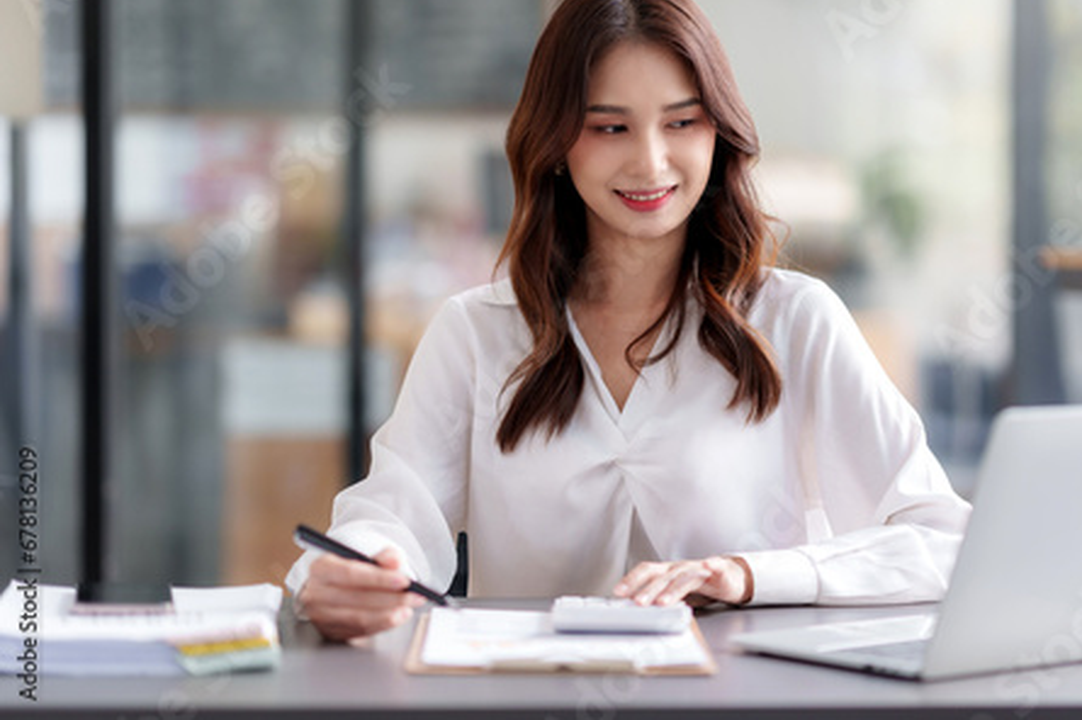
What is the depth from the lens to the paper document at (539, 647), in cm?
180.4
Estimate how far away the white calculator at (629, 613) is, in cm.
183.8
